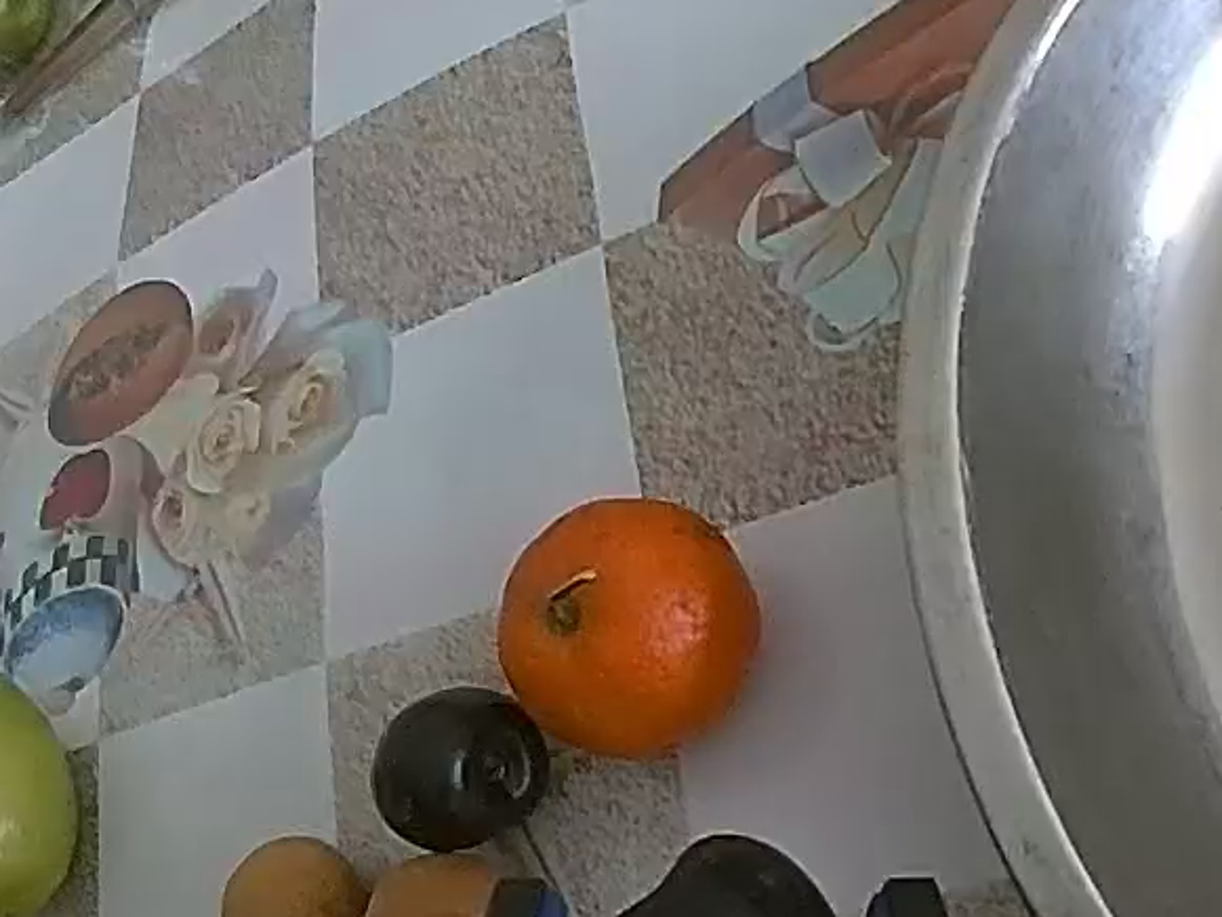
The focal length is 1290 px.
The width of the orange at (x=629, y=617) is 36 mm.
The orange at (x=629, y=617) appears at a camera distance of 169 mm.
